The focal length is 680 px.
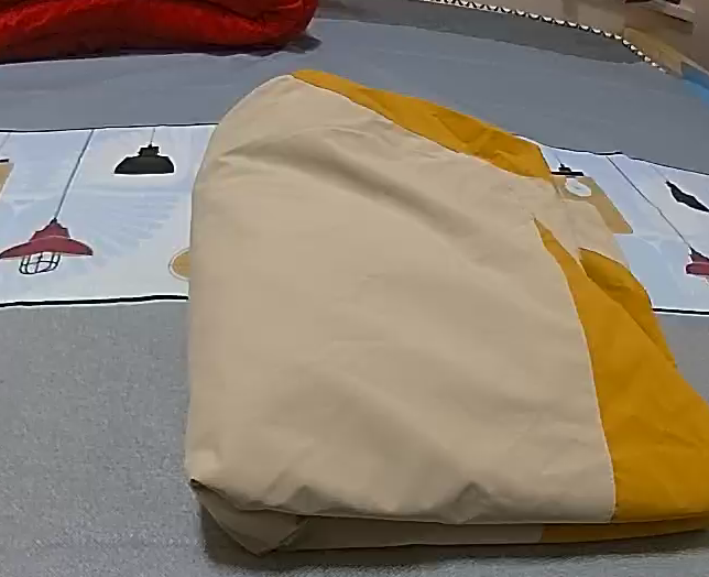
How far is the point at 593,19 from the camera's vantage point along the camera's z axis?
1477 millimetres

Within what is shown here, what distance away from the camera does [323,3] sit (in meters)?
1.270

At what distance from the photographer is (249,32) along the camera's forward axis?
36.31 inches

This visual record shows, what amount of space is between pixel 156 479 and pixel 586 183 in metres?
0.582

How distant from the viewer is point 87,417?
36.6 cm

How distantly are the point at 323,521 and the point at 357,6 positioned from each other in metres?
1.201

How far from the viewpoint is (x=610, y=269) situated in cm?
46.7

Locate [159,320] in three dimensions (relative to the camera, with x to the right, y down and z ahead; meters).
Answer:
(-0.130, 0.019, 0.442)

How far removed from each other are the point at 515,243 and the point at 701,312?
252 mm

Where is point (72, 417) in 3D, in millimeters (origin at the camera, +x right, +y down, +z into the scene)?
(-164, 70, 364)

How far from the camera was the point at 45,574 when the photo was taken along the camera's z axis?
280 millimetres

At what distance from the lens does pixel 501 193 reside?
0.471 metres

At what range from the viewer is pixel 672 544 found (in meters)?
0.342

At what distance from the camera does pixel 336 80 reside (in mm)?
529

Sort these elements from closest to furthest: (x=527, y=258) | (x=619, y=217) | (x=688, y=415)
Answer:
(x=688, y=415), (x=527, y=258), (x=619, y=217)

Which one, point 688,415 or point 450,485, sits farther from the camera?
point 688,415

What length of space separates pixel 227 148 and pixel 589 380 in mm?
294

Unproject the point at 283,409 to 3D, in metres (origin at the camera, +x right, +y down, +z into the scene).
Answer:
(-0.031, 0.052, 0.291)

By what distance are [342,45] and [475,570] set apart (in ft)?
2.932

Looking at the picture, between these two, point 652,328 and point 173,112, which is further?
point 173,112

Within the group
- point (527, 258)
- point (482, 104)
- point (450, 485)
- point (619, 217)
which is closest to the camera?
point (450, 485)

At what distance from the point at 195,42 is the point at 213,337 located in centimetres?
72.6

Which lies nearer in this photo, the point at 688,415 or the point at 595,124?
the point at 688,415
